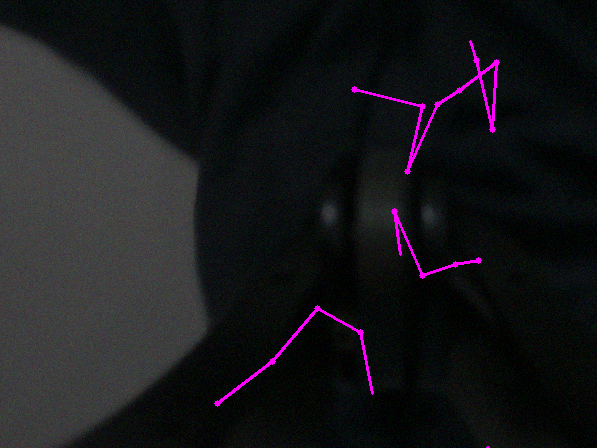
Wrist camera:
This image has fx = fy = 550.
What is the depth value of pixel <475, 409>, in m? 0.084 m or so.
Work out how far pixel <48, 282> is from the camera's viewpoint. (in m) Depth: 0.145 m.
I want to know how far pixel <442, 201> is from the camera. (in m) Roughly 0.096 m.
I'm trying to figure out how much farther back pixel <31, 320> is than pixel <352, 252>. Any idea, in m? About 0.046 m.
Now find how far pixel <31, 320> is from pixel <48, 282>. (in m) Around 0.009 m.
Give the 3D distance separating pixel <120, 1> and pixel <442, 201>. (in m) Approximately 0.114 m.
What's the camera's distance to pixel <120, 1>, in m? That's 0.163 m.
